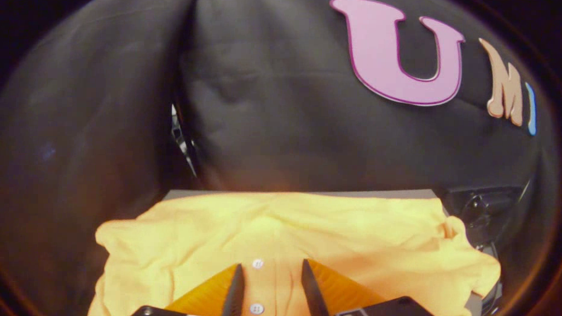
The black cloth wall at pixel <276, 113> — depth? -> 397 mm
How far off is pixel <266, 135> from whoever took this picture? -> 417 mm
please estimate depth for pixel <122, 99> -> 246 mm
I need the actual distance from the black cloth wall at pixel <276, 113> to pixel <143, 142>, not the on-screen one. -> 270 mm
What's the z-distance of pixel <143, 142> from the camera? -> 309 mm
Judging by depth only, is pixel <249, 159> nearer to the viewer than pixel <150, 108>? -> nope
